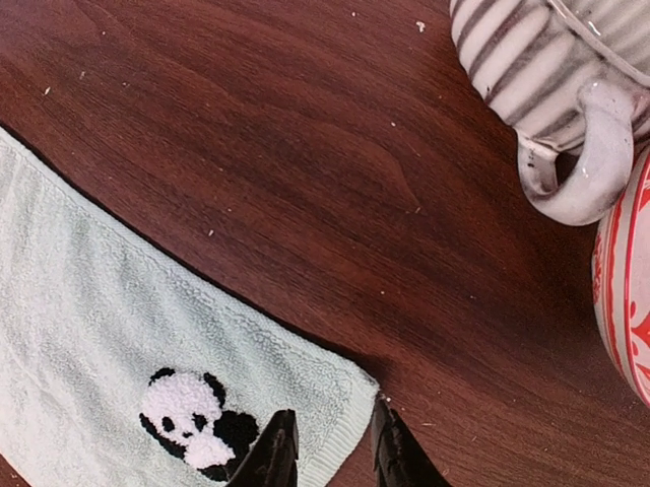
Query: If the camera pans left, does the panda leave the frame later or earlier than whatever is at the centre right now? Return JSON.
Result: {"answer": "later"}
Query: Could a small leftward step, from the camera's view, help line the gripper up with the panda? Return JSON.
Result: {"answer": "yes"}
Query: Would turning the camera to the left make the pale mint green terry towel at pixel (143,379) drift toward the edge of the frame? Return JSON.
Result: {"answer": "no"}
